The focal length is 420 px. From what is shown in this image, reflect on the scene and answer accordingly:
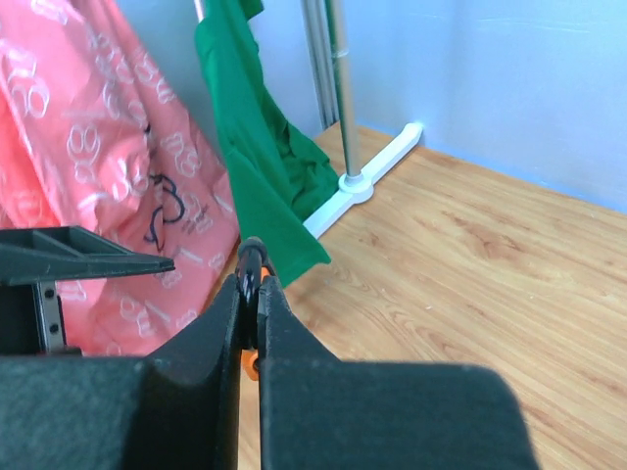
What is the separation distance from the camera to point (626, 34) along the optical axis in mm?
511

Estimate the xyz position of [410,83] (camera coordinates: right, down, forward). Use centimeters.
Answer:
(17.0, -26.8, 76.2)

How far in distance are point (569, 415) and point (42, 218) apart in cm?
55.3

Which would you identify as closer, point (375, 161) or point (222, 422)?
point (222, 422)

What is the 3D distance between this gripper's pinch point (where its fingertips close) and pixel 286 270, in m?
0.343

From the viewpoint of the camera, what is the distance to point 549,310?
0.543 metres

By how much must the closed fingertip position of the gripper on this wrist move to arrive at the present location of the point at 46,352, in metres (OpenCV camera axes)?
(-0.126, 0.046, 0.070)

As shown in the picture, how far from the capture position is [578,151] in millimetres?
627

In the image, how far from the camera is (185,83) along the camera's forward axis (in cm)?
69.0

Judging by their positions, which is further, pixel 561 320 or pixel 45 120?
pixel 561 320

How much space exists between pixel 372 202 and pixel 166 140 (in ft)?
1.162

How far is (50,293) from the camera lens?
22.4 cm

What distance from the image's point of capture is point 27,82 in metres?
0.349

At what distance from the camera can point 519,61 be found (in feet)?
1.998

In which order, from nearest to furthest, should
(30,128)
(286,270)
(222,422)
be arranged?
(222,422) → (30,128) → (286,270)

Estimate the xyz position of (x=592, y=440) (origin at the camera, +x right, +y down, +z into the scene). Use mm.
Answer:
(271, 201, 439)

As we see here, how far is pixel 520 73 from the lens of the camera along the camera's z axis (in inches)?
24.37

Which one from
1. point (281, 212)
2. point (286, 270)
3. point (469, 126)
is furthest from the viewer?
point (469, 126)

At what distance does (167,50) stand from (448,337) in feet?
1.918

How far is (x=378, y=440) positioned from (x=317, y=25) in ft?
2.903

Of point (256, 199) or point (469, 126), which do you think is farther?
point (469, 126)

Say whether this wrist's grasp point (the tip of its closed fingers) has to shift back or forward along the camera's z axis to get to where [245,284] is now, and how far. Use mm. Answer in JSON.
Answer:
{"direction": "back", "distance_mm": 20}

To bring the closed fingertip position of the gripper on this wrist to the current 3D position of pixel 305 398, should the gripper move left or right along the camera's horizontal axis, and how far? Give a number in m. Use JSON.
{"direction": "right", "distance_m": 0.020}

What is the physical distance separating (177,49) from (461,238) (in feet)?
1.744

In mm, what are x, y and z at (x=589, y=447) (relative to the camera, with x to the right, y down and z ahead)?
(265, 206, 434)

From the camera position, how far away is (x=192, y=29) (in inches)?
25.93

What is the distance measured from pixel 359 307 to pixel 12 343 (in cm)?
44.3
